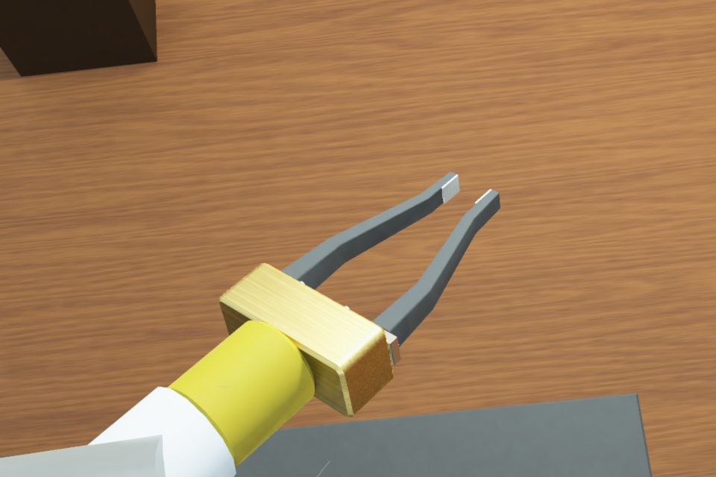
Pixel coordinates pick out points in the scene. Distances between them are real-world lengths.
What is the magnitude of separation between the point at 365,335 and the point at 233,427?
0.268 ft

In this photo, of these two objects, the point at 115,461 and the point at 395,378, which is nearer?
the point at 115,461

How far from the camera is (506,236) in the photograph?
1819mm

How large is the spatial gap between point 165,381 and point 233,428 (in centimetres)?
122.6

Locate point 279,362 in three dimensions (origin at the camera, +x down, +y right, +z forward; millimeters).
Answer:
(63, -40, 596)

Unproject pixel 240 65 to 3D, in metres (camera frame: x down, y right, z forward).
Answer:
(-0.289, -0.197, 1.959)

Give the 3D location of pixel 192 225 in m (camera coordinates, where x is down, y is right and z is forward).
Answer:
(-0.021, -0.265, 1.863)

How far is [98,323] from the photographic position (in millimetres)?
1816

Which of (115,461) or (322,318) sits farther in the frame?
(322,318)

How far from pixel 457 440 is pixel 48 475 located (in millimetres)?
426

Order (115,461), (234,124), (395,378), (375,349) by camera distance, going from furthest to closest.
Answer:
(234,124) → (395,378) → (375,349) → (115,461)

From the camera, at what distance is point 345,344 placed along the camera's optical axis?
598 millimetres

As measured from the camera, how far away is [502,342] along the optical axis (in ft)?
5.776

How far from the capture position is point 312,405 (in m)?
1.747

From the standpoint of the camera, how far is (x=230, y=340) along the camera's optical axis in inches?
23.86

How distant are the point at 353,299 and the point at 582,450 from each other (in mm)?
929

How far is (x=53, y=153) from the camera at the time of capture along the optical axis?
1925 millimetres

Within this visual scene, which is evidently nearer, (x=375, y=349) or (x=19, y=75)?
(x=375, y=349)

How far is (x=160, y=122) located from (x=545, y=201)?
0.642 meters

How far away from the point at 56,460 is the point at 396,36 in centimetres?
149.3

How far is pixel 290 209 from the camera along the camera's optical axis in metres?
1.861

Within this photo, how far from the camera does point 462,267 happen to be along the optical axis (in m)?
1.806

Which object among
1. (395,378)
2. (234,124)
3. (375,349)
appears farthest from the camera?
(234,124)
